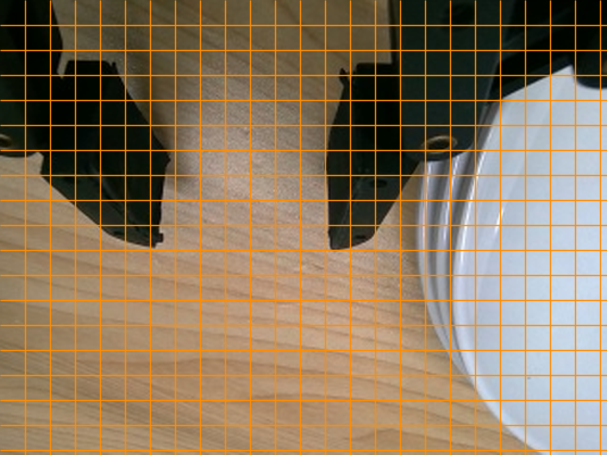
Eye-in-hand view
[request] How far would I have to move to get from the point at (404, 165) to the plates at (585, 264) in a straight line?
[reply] 83 mm
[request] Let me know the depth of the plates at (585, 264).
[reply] 120 mm
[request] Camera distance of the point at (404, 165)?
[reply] 69 mm
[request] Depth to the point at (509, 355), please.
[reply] 120 mm
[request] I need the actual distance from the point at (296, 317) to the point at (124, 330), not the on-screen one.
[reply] 58 mm
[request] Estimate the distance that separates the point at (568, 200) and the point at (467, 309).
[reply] 39 mm
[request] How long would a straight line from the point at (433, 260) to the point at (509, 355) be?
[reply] 45 mm
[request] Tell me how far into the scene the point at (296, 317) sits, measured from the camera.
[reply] 134 mm
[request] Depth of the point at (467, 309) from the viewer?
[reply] 101 mm
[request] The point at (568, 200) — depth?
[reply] 108 mm
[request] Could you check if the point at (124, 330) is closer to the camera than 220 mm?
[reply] yep
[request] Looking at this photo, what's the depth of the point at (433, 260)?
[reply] 99 mm
